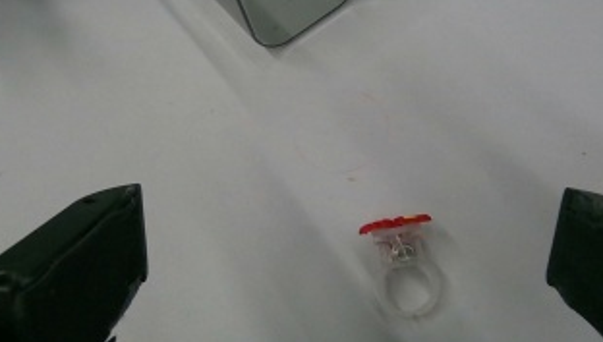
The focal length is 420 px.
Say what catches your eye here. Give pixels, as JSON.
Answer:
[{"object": "ring", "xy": [401, 257]}]

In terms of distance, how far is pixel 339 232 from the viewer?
156mm

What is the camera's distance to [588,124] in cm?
15.4

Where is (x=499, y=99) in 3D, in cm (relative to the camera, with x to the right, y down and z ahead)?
(7.9, -2.9, 16.7)

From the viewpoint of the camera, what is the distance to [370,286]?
145 millimetres

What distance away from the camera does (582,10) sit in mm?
177

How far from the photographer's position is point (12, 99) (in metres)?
0.222

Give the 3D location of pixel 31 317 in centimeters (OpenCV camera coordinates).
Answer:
(-3.5, 1.9, 5.5)

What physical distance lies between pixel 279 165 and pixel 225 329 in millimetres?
66

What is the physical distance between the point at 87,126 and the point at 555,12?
0.221 meters

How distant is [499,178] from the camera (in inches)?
5.99

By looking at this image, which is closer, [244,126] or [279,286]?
[279,286]

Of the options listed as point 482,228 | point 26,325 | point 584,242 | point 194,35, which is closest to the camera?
point 26,325

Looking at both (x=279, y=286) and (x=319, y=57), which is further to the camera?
(x=319, y=57)

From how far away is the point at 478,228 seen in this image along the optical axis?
5.75 inches

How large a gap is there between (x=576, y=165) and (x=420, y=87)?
0.065m

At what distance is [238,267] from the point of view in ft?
0.518

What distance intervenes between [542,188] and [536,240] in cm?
2.0
